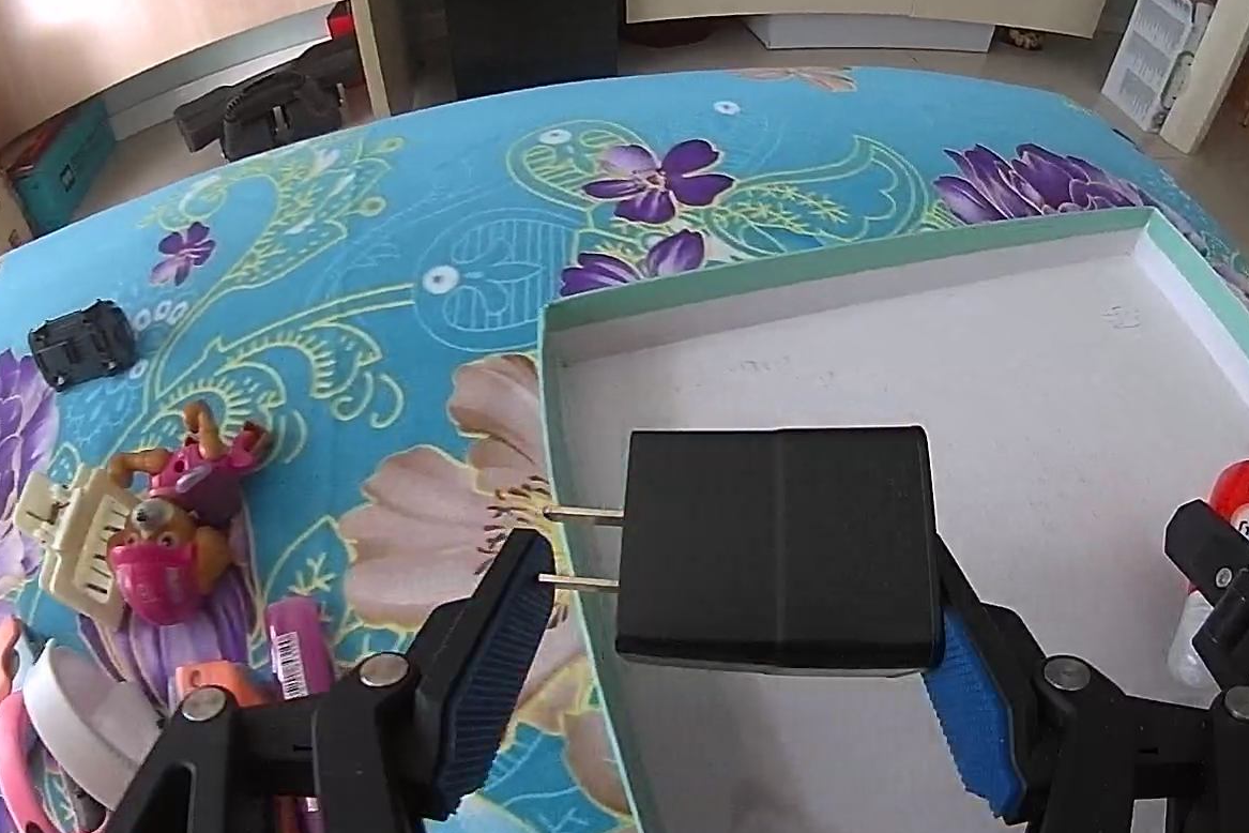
The black charger has a width of 49 millimeters.
As the crow flies, the pink tube @ (295, 647) to the pink toy pup @ (178, 534) is 56 millimeters.
When the white tray and the pink toy pup are compared by distance to the camera, the closer is the pink toy pup.
Along the camera's viewing axis, the table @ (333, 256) is 252 millimeters out.
